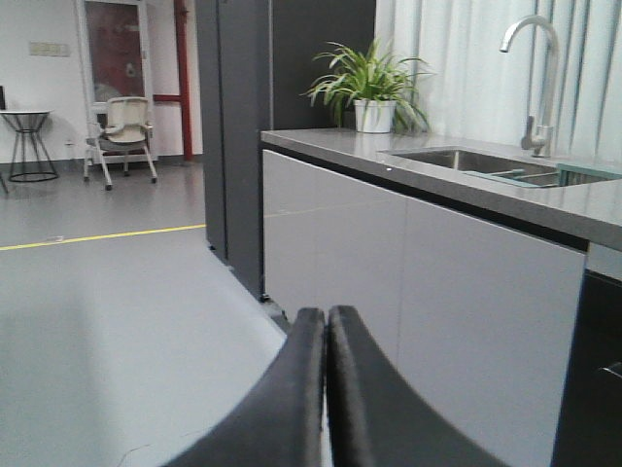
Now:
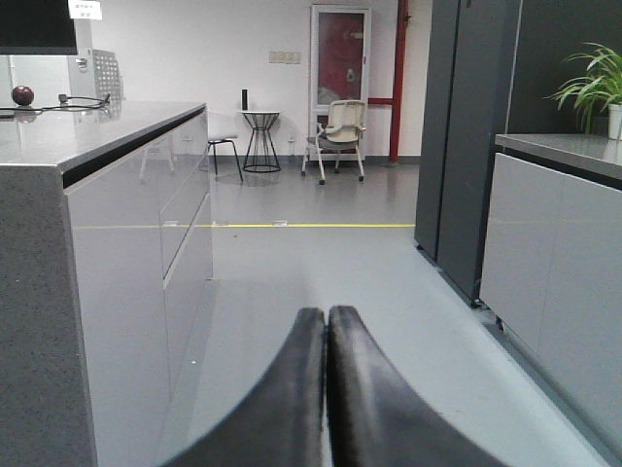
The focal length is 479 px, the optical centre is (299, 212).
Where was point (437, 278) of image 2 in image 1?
[229, 278]
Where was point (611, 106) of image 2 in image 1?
[355, 102]
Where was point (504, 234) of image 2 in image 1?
[279, 228]
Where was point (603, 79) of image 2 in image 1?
[346, 76]
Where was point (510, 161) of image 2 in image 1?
[275, 157]
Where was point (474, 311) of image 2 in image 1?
[263, 305]
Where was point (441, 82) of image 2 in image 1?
[211, 78]
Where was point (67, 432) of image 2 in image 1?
out of view
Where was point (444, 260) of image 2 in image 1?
[234, 258]
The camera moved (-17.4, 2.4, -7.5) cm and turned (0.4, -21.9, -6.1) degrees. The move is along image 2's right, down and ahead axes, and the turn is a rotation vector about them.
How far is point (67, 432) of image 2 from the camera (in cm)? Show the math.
Match in image 1: out of view, so can't triangulate
Depth ≈ 76.4 cm
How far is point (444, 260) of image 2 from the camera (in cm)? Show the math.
Match in image 1: (234, 258)
Lens distortion: small
With the camera's turn undone = (234, 258) rotated by (-0.4, 21.9, 6.1) degrees = (415, 265)
Disparity in x = 415 - 444 = -29 px
Pixels from centre = 415 - 299 = 116 px
Depth = (focal length · move right - pixels from centre · move ahead) / disparity = (479 · (-17.4) - 116 · (-7.5)) / (-29) = (-8334.6 - (-870)) / (-29) = -7464.6 / (-29) = 257.4 cm
